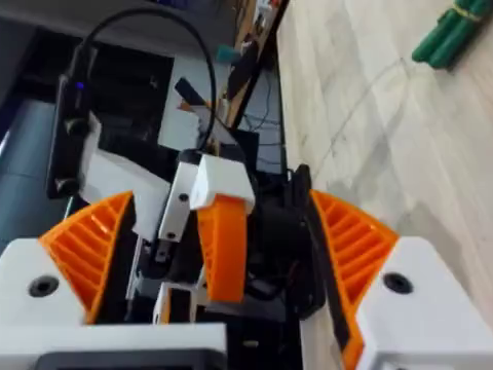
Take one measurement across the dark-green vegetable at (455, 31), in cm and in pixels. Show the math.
Physical size ≈ 2.8 cm
Edges: (438, 18), (469, 42)
Apparent size = √((469 − 438)² + (42 − 18)²) = 39 px
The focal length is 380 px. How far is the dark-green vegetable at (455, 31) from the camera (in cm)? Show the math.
Depth = focal length × physical size ÷ apparent size = 380 × 2.8 ÷ 39 = 27.3 cm
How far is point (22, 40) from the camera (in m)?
2.69
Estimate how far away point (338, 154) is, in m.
0.44
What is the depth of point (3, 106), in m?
2.56
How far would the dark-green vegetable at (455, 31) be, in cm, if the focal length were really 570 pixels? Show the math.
Depth = focal length × physical size ÷ apparent size = 570 × 2.8 ÷ 39 = 40.9 cm
